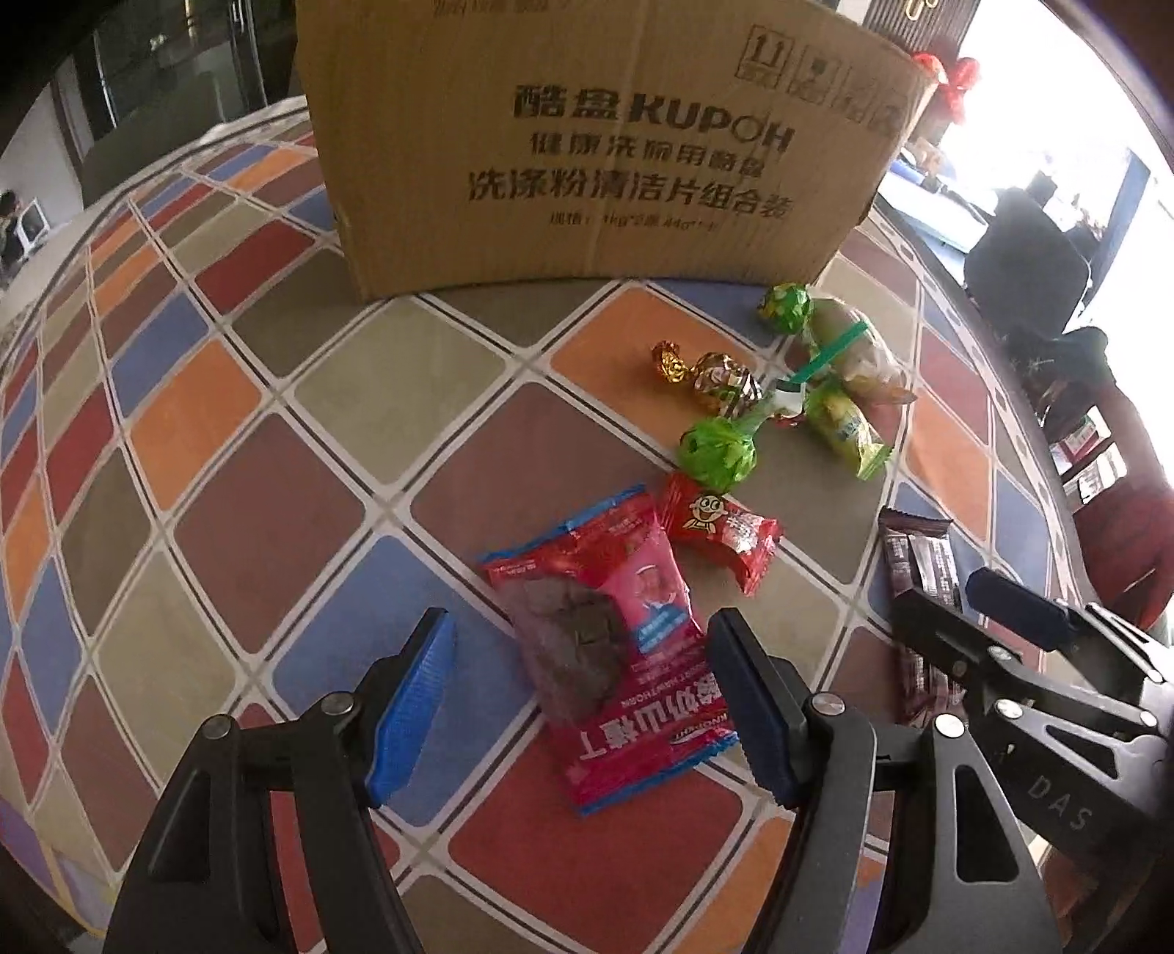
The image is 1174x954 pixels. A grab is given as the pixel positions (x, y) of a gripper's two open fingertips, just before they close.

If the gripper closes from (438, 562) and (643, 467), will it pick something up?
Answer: No

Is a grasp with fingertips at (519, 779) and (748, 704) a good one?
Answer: Yes

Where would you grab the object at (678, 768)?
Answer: [[494, 693], [718, 608]]

